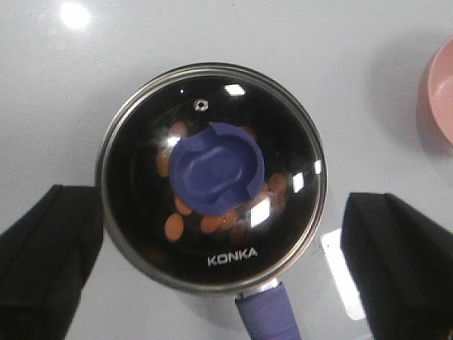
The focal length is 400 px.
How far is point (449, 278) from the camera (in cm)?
7.5
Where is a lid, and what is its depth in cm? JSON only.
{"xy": [211, 172], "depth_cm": 26.1}
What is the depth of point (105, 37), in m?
0.410
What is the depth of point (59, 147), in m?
0.390
